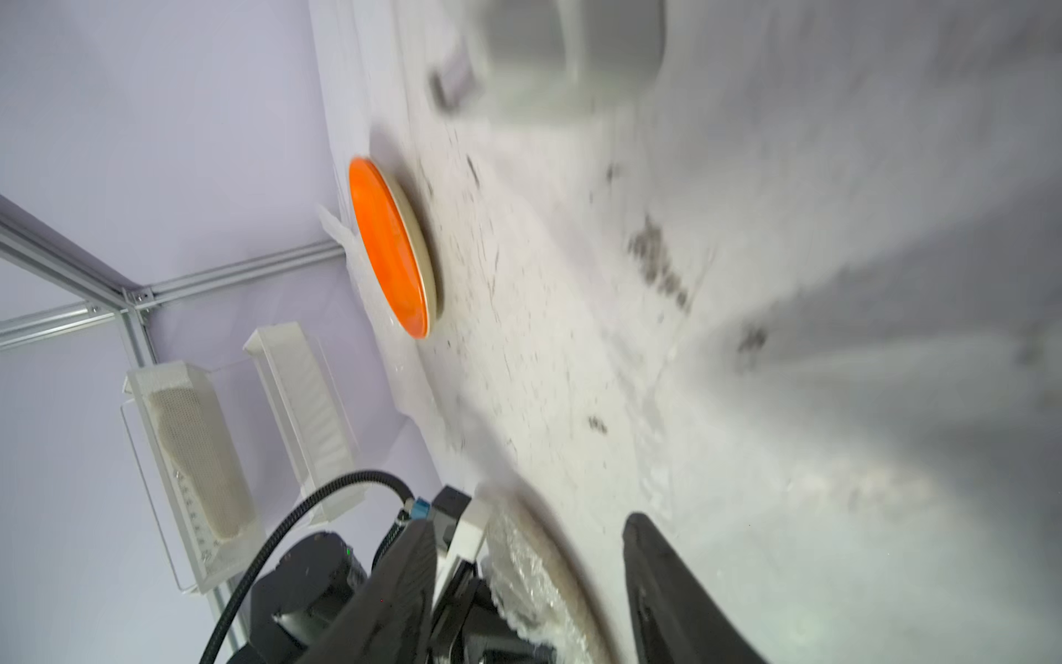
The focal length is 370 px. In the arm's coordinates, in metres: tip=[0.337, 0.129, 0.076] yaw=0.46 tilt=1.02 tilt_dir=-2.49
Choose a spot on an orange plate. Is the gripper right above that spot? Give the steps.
Orange plate: at (381, 227)
Spot straight below the gripper: (691, 430)
Offset right in the image ~ -0.318 m
Offset up in the image ~ -0.039 m, after correcting for the viewing angle (in raw pixels, the point is above the landing spot)
Image right, in the arm's axes = (cos(yaw), sin(yaw)) = (cos(0.46), sin(0.46)) = (0.896, 0.444)
Image up, in the arm's axes = (-sin(yaw), cos(yaw)) = (-0.444, 0.896)
Move = offset right * image right + offset up * image up = -0.318 * (0.896, 0.444) + (-0.039) * (-0.444, 0.896) = (-0.268, -0.176) m
New position = tip + move = (0.337, 0.129) + (-0.268, -0.176) = (0.069, -0.047) m
Distance to move = sqrt((-0.268)**2 + (-0.176)**2) = 0.321 m
Lined up (within 0.02 m)? 0.321 >= 0.02, so no
